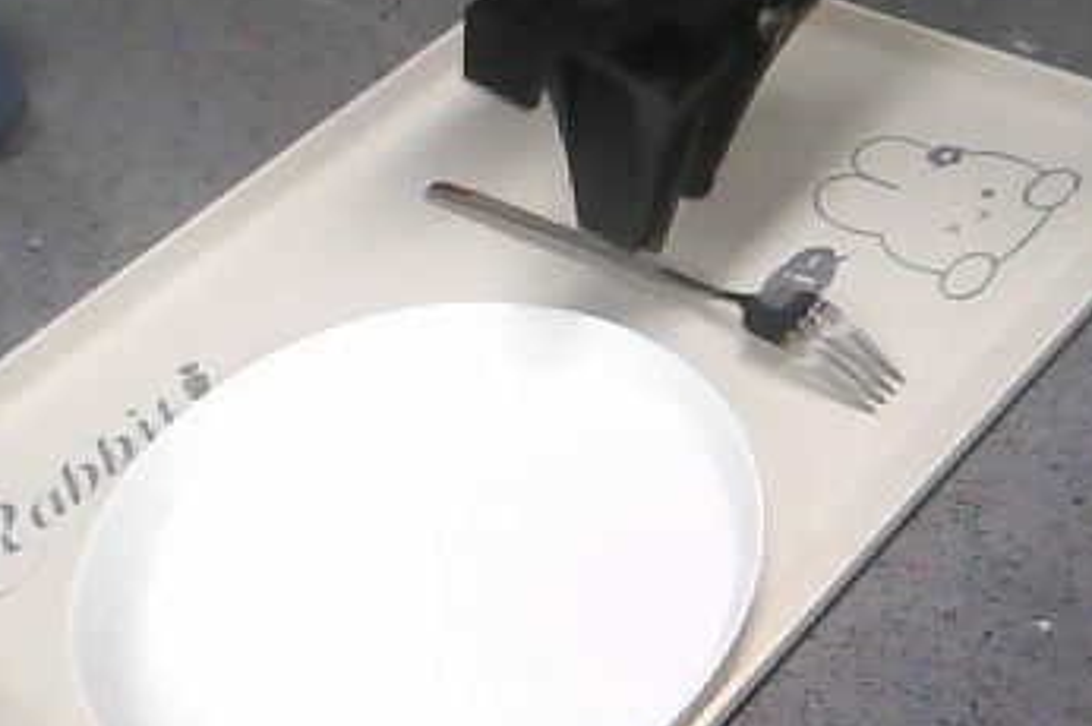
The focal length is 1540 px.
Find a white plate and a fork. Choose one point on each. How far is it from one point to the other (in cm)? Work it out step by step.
White plate: pixel (433, 563), depth: about 42.0 cm
Fork: pixel (800, 323), depth: about 45.4 cm
Difference in the image plane: about 12.5 cm
Depth difference = 45.4 - 42.0 = 3.4 cm
Total distance = sqrt(difference in the image plane^2 + depth difference^2) = sqrt(12.5^2 + 3.4^2) = 13.0 cm
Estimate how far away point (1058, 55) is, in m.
0.53
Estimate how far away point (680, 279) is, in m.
0.48
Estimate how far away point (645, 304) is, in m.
0.48
